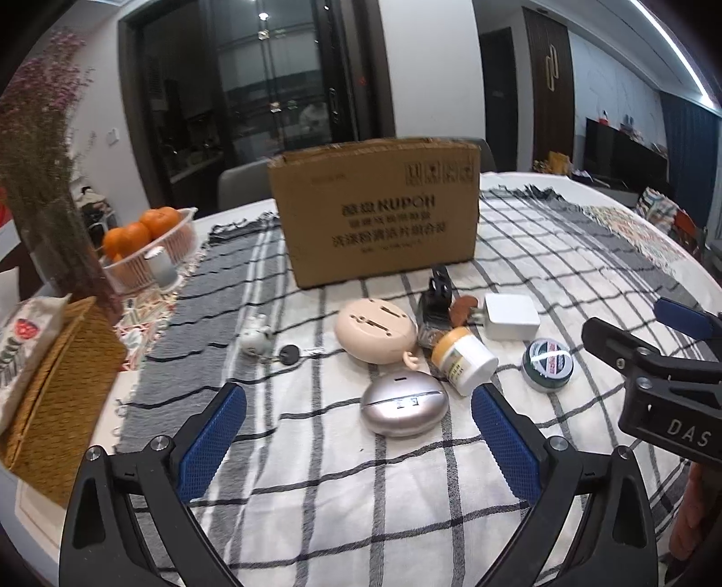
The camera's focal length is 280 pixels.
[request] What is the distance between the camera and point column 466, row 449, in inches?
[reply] About 6.5 in.
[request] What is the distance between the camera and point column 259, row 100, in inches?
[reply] About 46.5 in.
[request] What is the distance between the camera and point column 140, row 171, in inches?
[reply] About 46.0 in.
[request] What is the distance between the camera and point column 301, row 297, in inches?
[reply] About 12.8 in.
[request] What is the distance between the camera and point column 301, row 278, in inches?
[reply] About 12.6 in.
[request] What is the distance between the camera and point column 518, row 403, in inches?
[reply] About 7.3 in.
